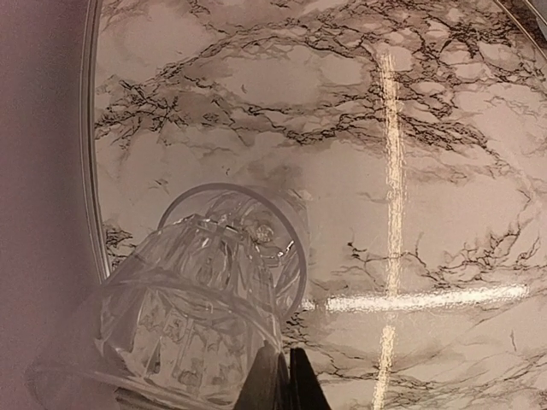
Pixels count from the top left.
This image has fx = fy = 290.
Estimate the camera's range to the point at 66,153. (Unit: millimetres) That's 272 millimetres.
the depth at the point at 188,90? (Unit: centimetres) Depth: 22.3 centimetres.
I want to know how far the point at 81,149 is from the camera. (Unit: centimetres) Its depth is about 26.4 centimetres.
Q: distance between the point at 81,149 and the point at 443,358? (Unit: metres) Looks like 0.421 metres.
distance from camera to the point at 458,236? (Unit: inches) Somewhere near 7.5 inches.
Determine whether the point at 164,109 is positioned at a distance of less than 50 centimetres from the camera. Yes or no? Yes.
